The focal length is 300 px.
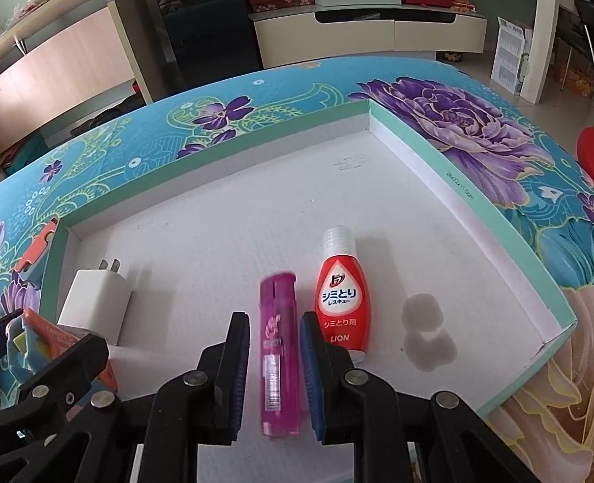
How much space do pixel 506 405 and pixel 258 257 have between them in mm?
172

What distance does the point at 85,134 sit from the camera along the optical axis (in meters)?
0.34

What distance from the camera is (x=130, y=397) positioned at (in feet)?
0.45

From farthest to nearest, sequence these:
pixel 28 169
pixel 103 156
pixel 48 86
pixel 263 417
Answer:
pixel 48 86 → pixel 28 169 → pixel 103 156 → pixel 263 417

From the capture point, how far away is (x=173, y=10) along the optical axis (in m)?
0.81

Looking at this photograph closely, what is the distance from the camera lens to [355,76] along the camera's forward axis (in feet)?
1.05

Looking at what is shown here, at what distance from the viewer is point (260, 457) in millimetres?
116

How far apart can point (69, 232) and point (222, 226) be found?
0.471ft

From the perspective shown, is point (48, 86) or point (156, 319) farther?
point (48, 86)

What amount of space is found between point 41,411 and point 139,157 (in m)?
0.28

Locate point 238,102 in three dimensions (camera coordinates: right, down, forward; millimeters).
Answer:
(-64, -157, 310)

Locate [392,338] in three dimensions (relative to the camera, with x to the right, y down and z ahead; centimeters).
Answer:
(5.0, 4.9, 14.5)

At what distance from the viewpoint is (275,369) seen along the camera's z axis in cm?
12.4

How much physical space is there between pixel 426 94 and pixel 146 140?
12.49 inches

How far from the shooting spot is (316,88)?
1.014 ft

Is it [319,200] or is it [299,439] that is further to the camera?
[319,200]

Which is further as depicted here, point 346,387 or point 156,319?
point 156,319

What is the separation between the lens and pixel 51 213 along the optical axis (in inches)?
9.80

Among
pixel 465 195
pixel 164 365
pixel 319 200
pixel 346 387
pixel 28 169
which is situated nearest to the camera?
pixel 346 387

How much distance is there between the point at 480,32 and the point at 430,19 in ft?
1.29

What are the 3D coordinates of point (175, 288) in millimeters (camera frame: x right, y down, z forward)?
(-77, 30, 179)

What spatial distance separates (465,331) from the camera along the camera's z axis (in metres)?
0.14

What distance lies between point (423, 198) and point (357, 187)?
4.9cm
